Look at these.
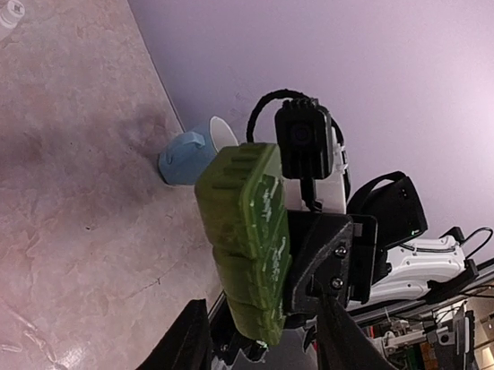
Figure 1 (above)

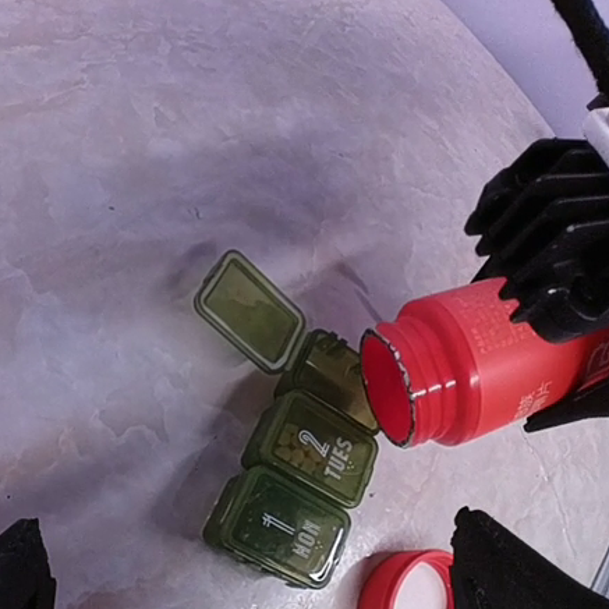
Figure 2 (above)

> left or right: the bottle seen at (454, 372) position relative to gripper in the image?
Right
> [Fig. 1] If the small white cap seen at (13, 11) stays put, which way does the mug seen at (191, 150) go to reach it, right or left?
Left
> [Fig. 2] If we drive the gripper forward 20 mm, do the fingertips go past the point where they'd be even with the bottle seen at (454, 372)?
Nope
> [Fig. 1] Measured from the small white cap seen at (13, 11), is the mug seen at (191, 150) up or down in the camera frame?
Down
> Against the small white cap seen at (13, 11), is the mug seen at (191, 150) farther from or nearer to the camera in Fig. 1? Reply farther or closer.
Farther
